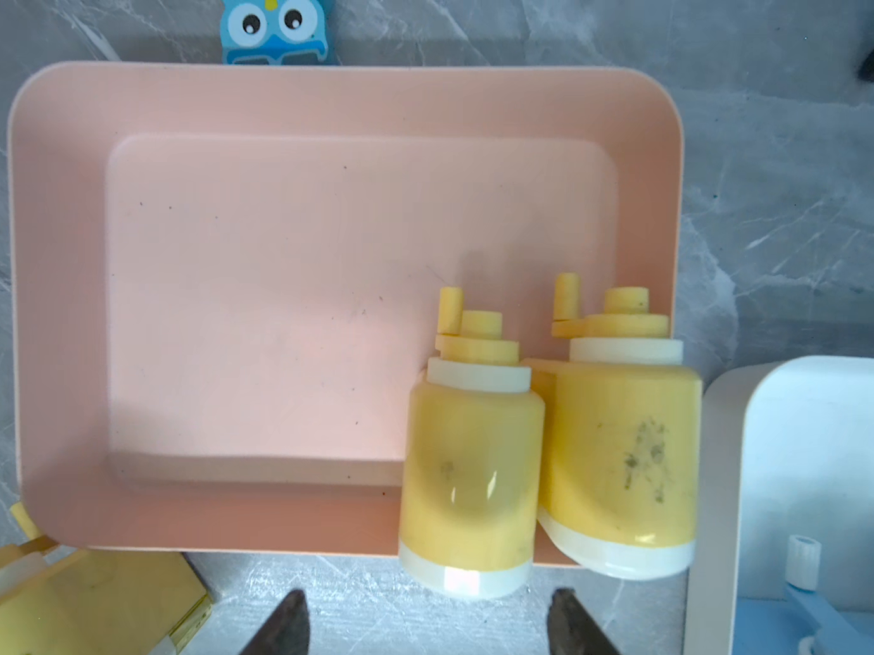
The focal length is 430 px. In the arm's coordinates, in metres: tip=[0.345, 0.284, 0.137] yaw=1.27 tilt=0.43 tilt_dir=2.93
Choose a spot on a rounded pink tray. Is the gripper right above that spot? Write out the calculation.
Rounded pink tray: at (57, 295)
Going straight down, the gripper lands at: (437, 542)
Gap right in the picture: about -0.174 m
Gap up in the picture: about 0.078 m
Picture right, in the arm's axes = (cos(yaw), sin(yaw)) = (cos(1.27), sin(1.27)) = (0.296, 0.955)
Picture up, in the arm's axes = (-sin(yaw), cos(yaw)) = (-0.955, 0.296)
Move = gap right * picture right + gap up * picture up = -0.174 * (0.296, 0.955) + 0.078 * (-0.955, 0.296) = (-0.126, -0.143) m
Target = tip + move = (0.345, 0.284) + (-0.126, -0.143) = (0.219, 0.141) m
Distance to move = sqrt((-0.126)^2 + (-0.143)^2) = 0.191 m
Lined up (within 0.02 m)? 0.191 >= 0.02, so no
